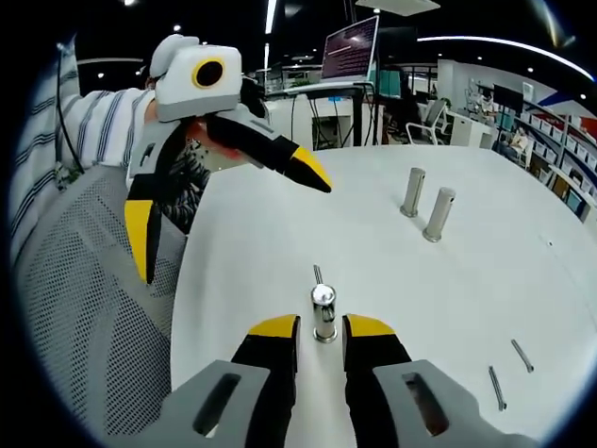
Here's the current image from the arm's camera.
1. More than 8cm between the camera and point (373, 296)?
Yes.
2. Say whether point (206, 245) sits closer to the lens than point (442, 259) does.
No.
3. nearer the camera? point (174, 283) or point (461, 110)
Point (174, 283).
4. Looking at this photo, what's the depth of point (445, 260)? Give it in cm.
Roughly 17.4cm.
